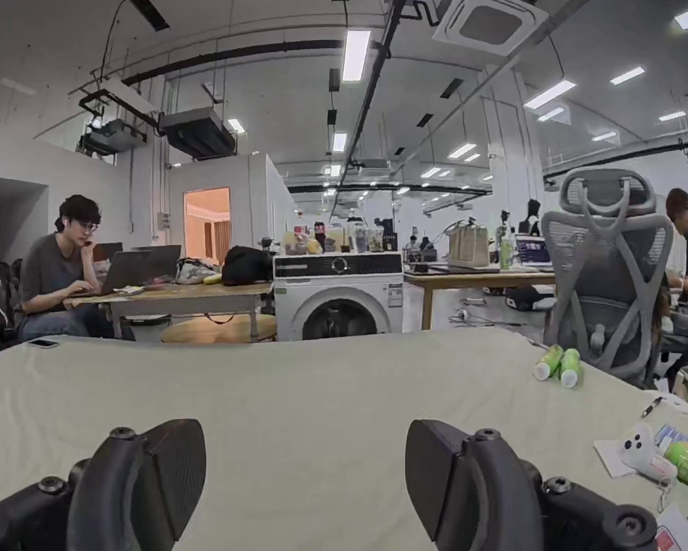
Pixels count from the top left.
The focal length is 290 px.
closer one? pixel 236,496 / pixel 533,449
pixel 236,496
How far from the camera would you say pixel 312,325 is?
about 130.3 cm
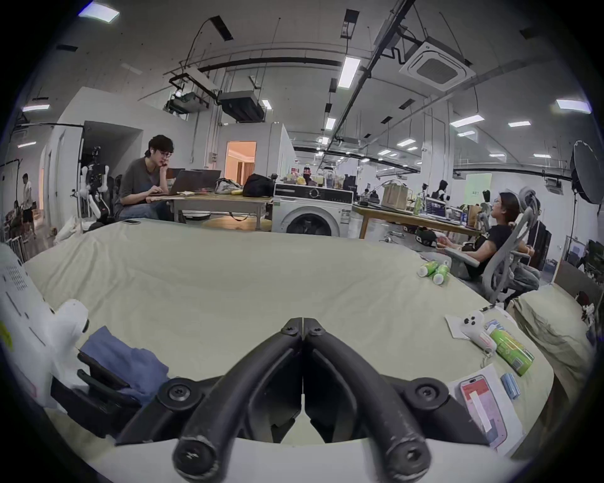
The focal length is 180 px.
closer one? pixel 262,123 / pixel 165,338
pixel 165,338
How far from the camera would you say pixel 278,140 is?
about 552.2 cm
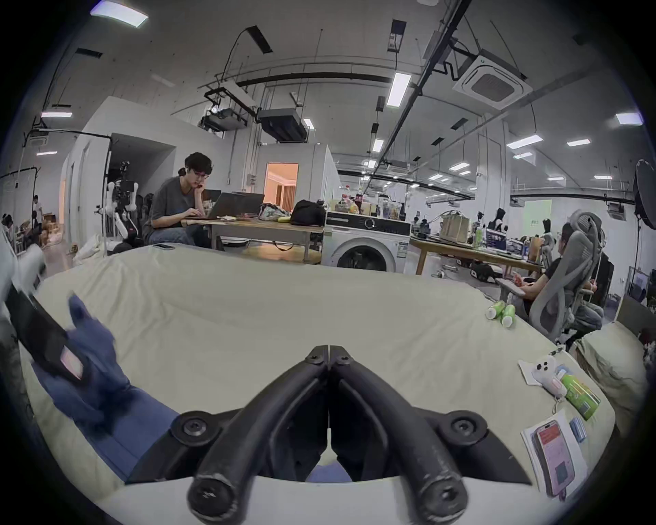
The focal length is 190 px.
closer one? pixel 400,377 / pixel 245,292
pixel 400,377
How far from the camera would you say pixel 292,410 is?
about 6.2 cm
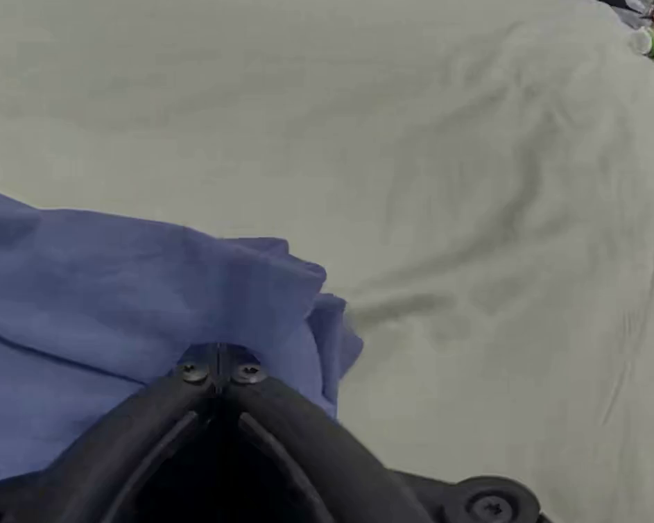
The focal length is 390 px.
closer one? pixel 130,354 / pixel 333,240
pixel 130,354
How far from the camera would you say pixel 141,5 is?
about 30.5 cm
